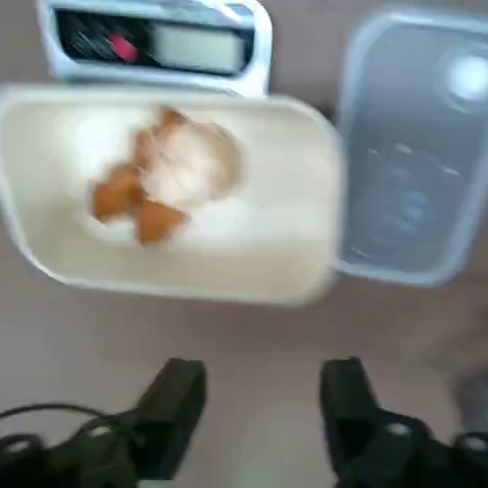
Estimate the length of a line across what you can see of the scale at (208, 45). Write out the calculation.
Physical size: about 15.4 cm
Edges: (45, 48), (271, 48)
Apparent size = 271 - 45 = 226 px
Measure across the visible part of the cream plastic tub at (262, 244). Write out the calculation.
Physical size: about 11.9 cm
Edges: (151, 292), (165, 91)
Apparent size = sqrt((165 - 151)^2 + (292 - 91)^2) = 201 px
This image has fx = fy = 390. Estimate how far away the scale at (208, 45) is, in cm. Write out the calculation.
Distance = focal length * physical size / apparent size = 390 * 15.4 / 226 = 26.6 cm
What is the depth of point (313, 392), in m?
0.403
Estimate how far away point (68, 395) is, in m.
0.457
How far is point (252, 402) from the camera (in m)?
0.421
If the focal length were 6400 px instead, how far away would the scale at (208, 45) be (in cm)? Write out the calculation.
Distance = focal length * physical size / apparent size = 6400 * 15.4 / 226 = 436.1 cm
